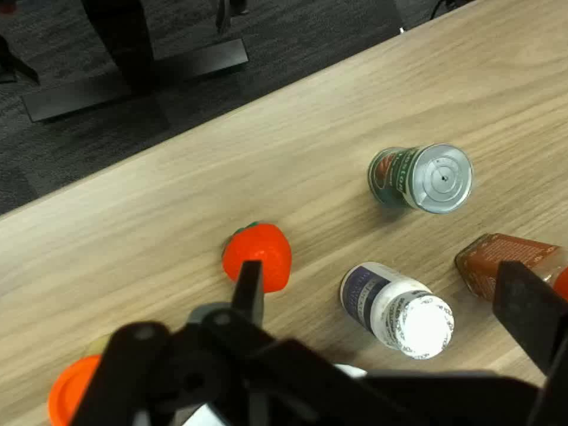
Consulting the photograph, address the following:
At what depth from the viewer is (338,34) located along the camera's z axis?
1378 millimetres

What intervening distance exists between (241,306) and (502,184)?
11.96 inches

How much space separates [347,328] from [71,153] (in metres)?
1.148

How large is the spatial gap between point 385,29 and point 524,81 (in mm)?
1176

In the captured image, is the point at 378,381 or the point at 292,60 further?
the point at 292,60

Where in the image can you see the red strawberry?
[261,251]

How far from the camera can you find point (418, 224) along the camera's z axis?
0.339 m

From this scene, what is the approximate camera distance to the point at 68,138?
124.2cm

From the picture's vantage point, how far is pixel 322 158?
0.315 m

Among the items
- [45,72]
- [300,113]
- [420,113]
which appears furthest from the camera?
[45,72]

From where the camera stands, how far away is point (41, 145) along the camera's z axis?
1.229 m

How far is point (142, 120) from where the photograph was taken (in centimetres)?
128.0

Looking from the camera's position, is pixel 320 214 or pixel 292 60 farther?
pixel 292 60

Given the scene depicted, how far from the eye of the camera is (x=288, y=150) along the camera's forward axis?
12.17 inches

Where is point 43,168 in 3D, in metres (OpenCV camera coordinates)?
(-0.668, -0.124, 1.235)

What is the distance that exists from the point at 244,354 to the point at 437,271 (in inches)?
11.21

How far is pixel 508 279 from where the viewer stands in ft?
0.482

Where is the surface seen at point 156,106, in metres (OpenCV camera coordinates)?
(-0.371, -0.312, 1.284)
